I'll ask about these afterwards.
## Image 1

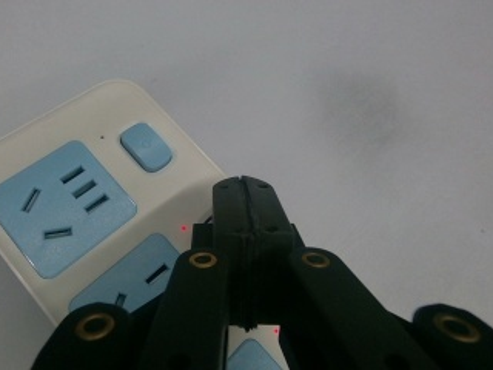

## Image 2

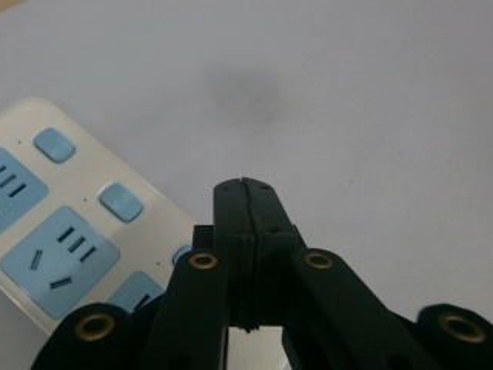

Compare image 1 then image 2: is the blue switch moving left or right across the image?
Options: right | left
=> left
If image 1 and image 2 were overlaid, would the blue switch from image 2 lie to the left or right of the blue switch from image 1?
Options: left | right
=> left
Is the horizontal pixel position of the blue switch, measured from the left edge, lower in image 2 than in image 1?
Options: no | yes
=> yes
